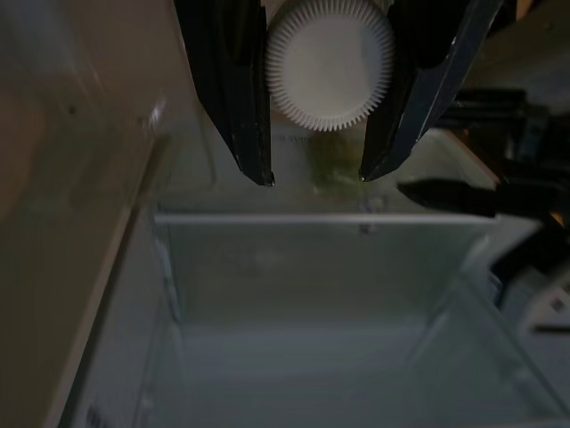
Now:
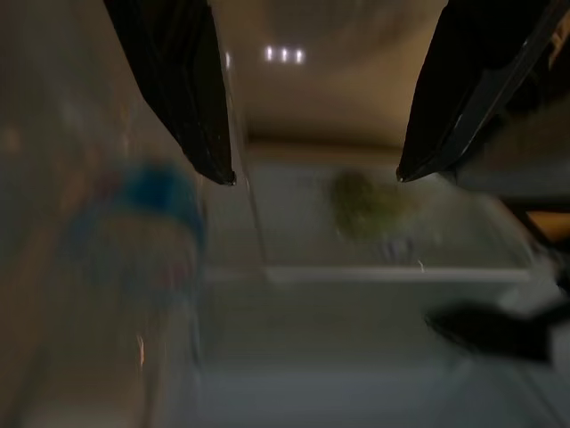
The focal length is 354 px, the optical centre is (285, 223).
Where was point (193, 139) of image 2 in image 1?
on the gripper
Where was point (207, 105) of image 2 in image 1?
on the gripper
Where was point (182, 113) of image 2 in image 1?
on the gripper
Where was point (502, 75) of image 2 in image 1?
on the gripper
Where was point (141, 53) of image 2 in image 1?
on the gripper
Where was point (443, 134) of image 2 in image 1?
on the gripper
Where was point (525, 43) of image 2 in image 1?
on the gripper
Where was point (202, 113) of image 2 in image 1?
on the gripper
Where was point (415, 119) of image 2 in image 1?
on the gripper
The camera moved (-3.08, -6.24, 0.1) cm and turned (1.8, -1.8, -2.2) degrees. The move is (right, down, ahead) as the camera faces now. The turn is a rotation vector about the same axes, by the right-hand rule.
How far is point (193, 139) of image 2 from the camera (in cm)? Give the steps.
Same point in image 1: it moves with the camera, so can't triangulate
Depth by eye ≈ 8.3 cm
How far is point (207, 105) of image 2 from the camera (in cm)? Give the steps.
Same point in image 1: it moves with the camera, so can't triangulate
Depth by eye ≈ 8.1 cm
